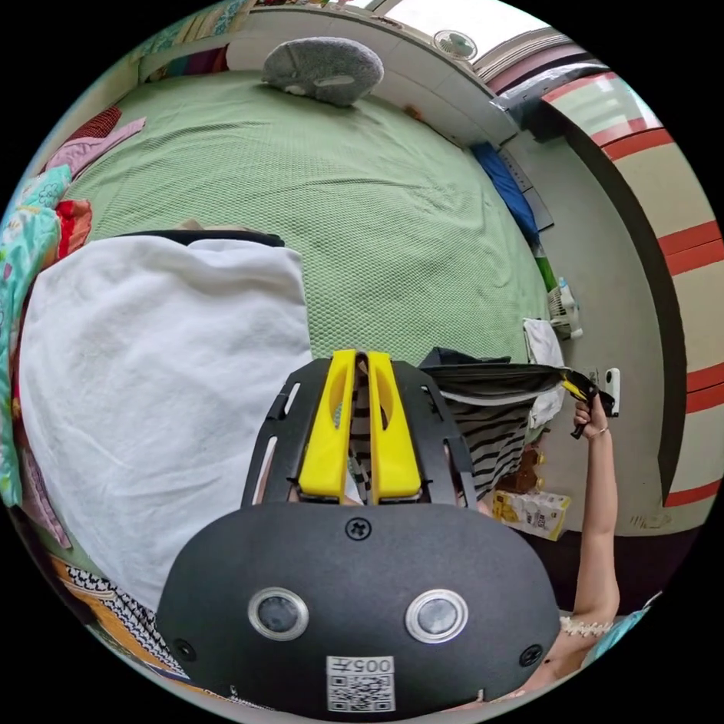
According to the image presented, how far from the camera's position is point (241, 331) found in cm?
18.3

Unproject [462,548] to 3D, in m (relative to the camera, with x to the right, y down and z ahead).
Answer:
(0.028, 0.051, 0.041)

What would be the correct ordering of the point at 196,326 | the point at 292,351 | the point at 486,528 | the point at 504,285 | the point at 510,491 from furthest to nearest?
the point at 510,491, the point at 504,285, the point at 292,351, the point at 196,326, the point at 486,528

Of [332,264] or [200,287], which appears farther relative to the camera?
[332,264]

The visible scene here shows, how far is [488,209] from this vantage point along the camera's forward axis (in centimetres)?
75.8

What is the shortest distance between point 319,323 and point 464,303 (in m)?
0.384

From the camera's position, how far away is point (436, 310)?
1.501 ft

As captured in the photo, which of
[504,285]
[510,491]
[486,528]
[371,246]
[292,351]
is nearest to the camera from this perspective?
[486,528]

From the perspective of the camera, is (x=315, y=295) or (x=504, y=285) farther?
(x=504, y=285)

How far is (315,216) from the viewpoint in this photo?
1.141ft

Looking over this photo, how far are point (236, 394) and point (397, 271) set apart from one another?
14.72 inches

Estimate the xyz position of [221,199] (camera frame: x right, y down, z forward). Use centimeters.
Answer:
(-24.7, -28.8, 26.6)

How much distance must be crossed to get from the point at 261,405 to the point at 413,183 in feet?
2.417

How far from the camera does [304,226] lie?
33.7cm

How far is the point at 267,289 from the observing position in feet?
0.684

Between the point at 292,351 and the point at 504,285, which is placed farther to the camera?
the point at 504,285

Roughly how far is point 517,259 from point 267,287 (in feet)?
3.500

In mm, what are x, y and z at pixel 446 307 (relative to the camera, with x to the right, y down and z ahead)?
(198, -128, 473)

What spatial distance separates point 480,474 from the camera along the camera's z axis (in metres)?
0.442

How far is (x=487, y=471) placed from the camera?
1.488 ft

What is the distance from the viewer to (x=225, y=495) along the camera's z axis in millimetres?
141

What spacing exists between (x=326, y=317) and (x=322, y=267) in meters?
0.092

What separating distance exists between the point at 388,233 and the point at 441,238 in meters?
0.177
